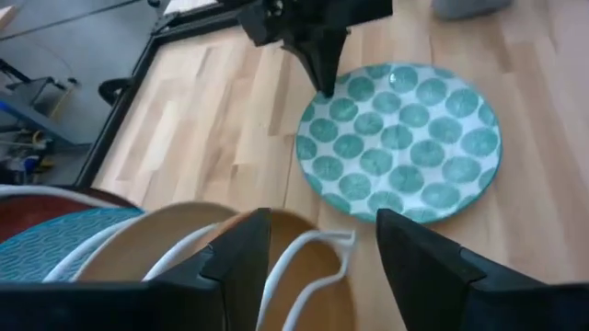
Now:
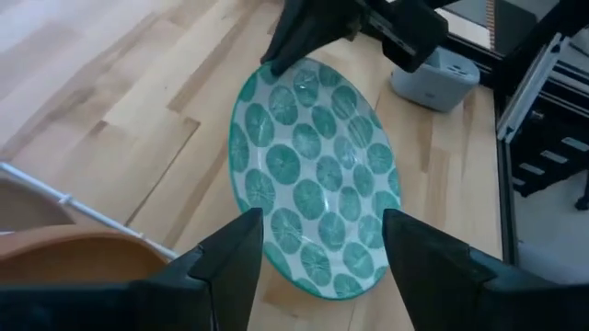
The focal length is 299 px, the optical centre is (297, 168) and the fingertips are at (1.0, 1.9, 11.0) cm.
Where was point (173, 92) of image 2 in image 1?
[267, 124]
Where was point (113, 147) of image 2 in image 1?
[249, 178]
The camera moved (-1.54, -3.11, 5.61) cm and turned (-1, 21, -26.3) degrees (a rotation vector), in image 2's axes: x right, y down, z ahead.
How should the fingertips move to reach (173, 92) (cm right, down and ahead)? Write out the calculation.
In image 1: (267, 124)
Lens distortion: small, but the shift is too small to rely on once the turn is undone
Estimated depth ≈ 31.6 cm
Right of the camera = (x − centre x) × depth / focal length = (173 − 297) × 31.6 / 299 = -13.1 cm
Down from the camera = (y − centre y) × depth / focal length = (92 − 168) × 31.6 / 299 = -8.0 cm
Offset = (right, down, depth) − fingertips = (-13.1, -8.0, 31.6) − (1.0, 1.9, 11.0) = (-14.1, -9.9, 20.6) cm
If I closed now, would that point be between the fingertips? no
